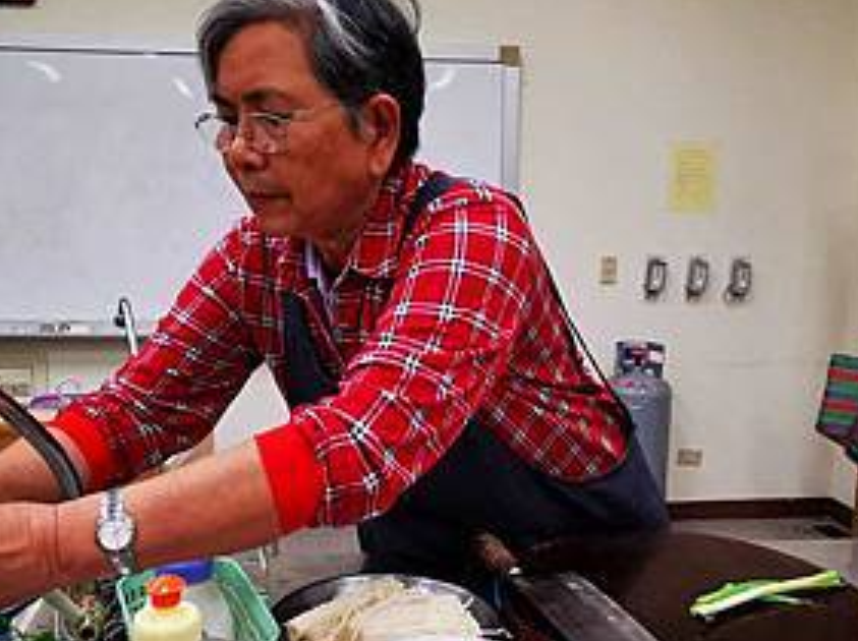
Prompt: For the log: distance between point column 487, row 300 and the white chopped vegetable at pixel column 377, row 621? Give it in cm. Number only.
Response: 28.0

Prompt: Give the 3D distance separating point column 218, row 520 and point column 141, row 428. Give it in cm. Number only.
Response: 35.6

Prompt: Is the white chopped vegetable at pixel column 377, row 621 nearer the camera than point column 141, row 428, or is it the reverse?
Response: white chopped vegetable at pixel column 377, row 621

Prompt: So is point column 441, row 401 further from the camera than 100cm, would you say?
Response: nope

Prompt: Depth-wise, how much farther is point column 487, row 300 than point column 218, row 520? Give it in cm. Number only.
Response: 14.0

